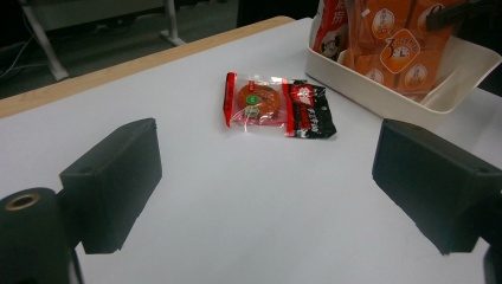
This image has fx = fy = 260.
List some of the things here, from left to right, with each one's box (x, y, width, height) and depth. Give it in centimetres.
- red snack bag: [223, 72, 113, 66]; 36.5 cm
- red black snack package: [287, 82, 49, 56]; 36.0 cm
- white plastic bin: [305, 37, 197, 93]; 38.1 cm
- red snack bag: [313, 0, 35, 62]; 39.3 cm
- orange snack package: [343, 0, 122, 102]; 36.0 cm

